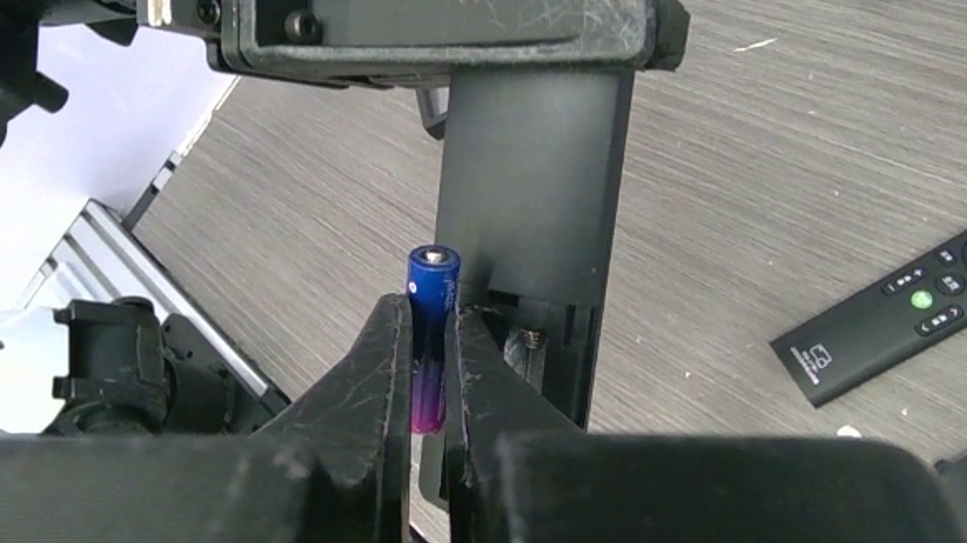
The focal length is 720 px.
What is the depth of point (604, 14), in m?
0.13
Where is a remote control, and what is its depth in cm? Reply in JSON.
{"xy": [536, 154], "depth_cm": 14.3}
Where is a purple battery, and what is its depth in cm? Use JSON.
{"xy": [433, 283], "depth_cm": 13.3}
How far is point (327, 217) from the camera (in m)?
0.58
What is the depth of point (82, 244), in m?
0.72
